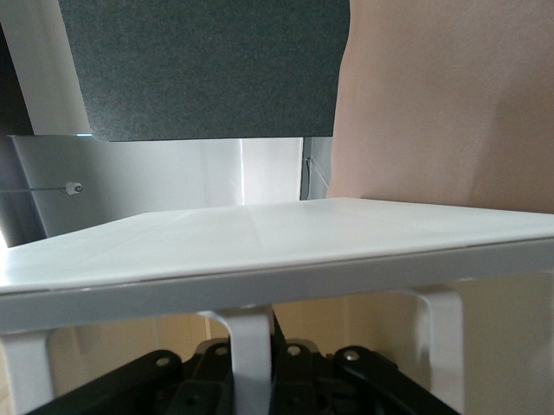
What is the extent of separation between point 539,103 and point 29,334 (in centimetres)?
24.7

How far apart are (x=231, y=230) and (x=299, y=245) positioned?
7.4 cm

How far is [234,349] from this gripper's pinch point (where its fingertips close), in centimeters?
6.3

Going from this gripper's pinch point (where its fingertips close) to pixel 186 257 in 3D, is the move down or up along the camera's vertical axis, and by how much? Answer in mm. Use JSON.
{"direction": "up", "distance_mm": 46}

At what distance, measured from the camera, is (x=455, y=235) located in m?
0.116

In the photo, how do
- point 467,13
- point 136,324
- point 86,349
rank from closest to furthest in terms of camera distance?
point 86,349 < point 136,324 < point 467,13

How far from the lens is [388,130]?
360 mm

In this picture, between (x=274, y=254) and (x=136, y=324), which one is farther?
(x=136, y=324)

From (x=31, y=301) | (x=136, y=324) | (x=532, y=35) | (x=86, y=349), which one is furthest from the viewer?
(x=532, y=35)

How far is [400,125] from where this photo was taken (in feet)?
1.093

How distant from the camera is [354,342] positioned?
0.664ft

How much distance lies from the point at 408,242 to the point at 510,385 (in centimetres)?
13.0

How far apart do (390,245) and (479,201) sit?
0.158m

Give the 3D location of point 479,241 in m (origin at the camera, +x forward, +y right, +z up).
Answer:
(0.107, 0.064, -0.010)

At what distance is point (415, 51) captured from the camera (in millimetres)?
298

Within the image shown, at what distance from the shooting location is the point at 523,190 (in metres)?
0.192

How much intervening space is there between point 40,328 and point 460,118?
269 mm

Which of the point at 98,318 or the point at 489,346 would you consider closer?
the point at 98,318

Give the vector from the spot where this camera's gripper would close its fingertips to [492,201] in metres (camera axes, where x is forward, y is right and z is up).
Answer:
(0.052, 0.148, 0.069)

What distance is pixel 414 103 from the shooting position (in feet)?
1.002

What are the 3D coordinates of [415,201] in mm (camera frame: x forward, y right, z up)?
(313, 127, 9)

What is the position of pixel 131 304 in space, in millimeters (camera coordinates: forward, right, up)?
(93, -41, -26)

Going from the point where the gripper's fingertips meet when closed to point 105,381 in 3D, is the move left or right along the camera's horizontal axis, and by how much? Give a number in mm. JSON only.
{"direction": "left", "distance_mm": 43}

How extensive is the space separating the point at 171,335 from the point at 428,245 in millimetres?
165

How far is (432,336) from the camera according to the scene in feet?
0.375

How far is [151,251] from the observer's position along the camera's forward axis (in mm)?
137
